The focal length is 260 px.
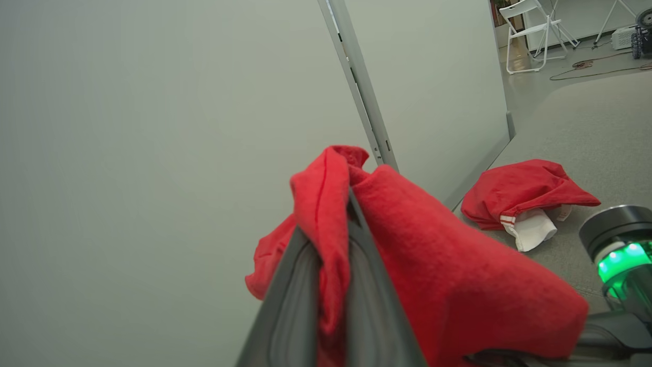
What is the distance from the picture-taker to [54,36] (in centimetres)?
32.3

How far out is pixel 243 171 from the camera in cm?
52.5

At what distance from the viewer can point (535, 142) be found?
71.7cm

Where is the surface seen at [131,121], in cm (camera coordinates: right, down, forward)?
(-31.0, -9.9, 39.5)

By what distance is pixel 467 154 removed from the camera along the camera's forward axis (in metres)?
1.100

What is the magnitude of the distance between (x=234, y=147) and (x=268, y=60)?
0.666 feet

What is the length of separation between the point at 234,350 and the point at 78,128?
1.646 feet

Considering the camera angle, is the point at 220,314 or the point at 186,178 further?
the point at 220,314

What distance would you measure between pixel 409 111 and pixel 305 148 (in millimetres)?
429

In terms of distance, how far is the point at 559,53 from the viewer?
9.267ft

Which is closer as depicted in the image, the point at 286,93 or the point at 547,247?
the point at 547,247

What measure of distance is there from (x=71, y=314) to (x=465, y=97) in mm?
1332

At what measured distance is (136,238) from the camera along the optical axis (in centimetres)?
41.7

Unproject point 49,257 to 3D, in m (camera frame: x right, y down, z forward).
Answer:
(-0.401, 0.109, 0.348)

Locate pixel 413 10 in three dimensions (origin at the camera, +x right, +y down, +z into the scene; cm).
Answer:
(29.3, -57.7, 82.5)

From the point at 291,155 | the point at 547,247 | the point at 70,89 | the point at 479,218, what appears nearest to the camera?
the point at 70,89

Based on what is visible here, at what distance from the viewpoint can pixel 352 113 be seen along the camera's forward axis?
0.708 metres

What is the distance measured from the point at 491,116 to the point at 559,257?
40.48 inches

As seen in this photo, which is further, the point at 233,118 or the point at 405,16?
the point at 405,16

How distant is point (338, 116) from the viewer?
2.217 ft

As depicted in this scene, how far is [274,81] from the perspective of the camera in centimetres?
55.1

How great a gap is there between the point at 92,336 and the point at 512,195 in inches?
29.16

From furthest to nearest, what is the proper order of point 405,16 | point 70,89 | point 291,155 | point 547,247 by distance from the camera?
point 405,16
point 291,155
point 547,247
point 70,89
